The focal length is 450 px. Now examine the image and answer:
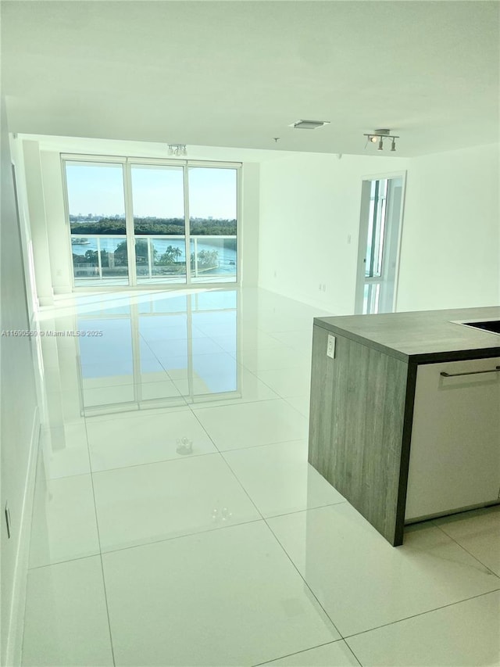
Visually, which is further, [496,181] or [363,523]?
[496,181]

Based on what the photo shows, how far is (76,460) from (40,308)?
5838 mm

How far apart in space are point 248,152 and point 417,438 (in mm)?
6931

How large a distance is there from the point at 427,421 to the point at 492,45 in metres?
1.81

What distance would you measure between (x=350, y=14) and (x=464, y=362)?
1517mm

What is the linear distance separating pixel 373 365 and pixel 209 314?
537 centimetres

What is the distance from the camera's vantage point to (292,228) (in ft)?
28.7

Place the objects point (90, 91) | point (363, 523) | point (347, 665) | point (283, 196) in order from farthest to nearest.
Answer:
point (283, 196), point (90, 91), point (363, 523), point (347, 665)

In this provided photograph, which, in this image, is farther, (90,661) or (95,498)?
(95,498)

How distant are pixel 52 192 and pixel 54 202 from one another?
19cm

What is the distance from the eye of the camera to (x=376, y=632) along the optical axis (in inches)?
63.1

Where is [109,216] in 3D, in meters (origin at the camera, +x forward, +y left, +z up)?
(9.66, 2.99, 2.50)

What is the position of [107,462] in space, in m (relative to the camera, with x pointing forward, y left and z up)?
(2.76, 0.87, -0.79)

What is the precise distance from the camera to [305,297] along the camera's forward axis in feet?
27.7

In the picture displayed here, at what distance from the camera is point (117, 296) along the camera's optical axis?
29.8ft

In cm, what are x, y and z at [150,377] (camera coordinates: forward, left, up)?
(435, 96, -42)

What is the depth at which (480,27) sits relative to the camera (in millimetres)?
1978

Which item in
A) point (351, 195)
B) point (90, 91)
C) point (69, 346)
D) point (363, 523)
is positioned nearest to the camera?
point (363, 523)

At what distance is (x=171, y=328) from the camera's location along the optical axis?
638 centimetres

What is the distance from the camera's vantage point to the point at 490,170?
465 cm

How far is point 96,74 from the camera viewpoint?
8.53 ft

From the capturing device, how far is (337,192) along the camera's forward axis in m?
7.21

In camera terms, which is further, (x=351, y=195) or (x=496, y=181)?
(x=351, y=195)
